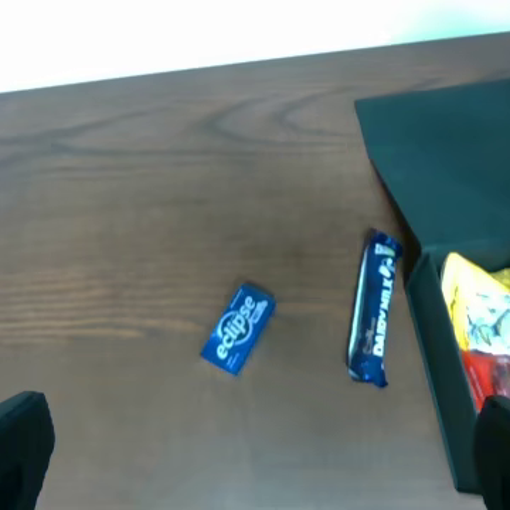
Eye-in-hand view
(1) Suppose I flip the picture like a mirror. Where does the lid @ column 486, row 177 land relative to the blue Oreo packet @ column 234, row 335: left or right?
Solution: Left.
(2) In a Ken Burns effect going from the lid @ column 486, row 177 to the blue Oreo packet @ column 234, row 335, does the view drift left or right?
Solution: Left.
